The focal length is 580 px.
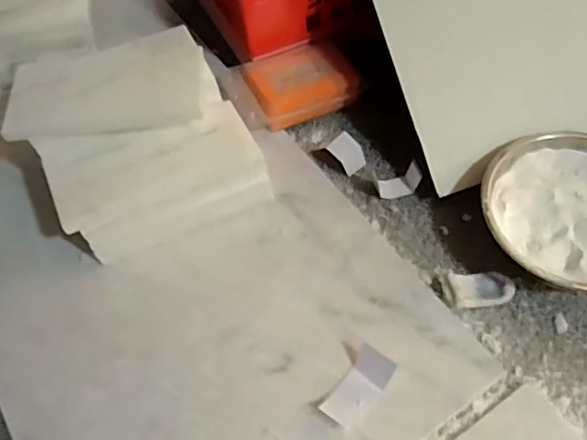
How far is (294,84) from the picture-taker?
53.6 centimetres

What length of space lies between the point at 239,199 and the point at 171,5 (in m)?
0.308

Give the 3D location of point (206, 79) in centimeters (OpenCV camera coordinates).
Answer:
(-6.8, -11.1, 46.7)

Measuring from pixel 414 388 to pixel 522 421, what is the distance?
0.076 m

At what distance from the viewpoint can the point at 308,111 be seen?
543 mm

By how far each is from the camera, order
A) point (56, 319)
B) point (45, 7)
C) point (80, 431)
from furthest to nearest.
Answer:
point (45, 7), point (56, 319), point (80, 431)

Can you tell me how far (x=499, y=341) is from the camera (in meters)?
0.423

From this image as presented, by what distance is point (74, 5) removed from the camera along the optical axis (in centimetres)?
50.9

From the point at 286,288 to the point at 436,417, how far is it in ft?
0.473

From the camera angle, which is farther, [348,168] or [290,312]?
[348,168]

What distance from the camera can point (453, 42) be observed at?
49.8cm

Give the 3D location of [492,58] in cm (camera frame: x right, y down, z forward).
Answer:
(17.6, -14.4, 50.1)

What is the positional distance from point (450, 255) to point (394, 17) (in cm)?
20.4

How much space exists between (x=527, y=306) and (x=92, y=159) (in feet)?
1.138

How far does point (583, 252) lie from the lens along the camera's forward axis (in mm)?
432

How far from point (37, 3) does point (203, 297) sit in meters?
0.284

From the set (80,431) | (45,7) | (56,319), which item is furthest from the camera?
(45,7)

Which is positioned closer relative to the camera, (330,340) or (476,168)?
(330,340)

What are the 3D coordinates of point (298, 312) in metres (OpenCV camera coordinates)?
(0.004, 0.070, 0.435)

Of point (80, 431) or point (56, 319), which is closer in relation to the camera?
point (80, 431)

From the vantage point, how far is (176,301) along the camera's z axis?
0.450 m

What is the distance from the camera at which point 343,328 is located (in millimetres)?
426

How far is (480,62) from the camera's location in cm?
49.8
